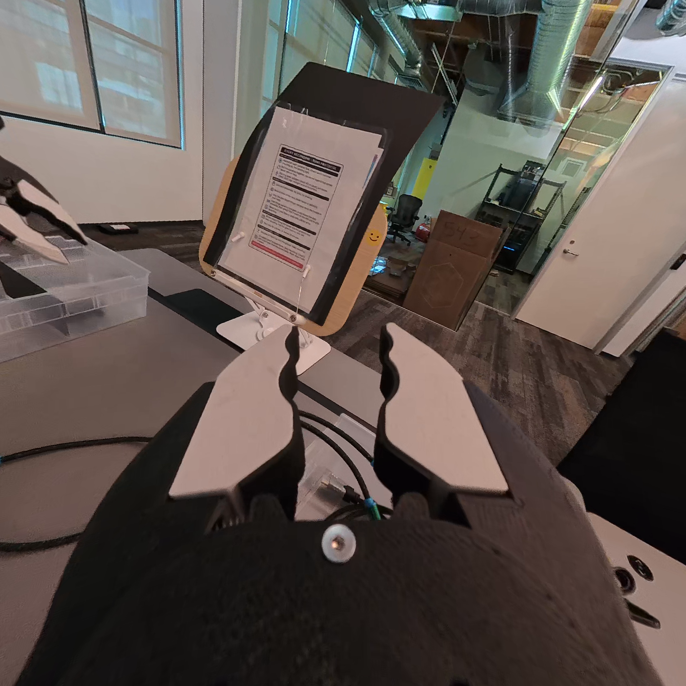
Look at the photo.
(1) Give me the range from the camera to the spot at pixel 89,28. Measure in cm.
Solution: 209.9
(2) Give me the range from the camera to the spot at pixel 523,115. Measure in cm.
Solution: 498.2
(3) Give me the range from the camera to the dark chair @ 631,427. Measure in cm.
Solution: 59.8
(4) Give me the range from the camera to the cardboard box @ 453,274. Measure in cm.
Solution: 260.3
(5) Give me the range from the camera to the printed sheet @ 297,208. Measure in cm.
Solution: 48.7
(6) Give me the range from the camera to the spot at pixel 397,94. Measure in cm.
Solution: 48.6
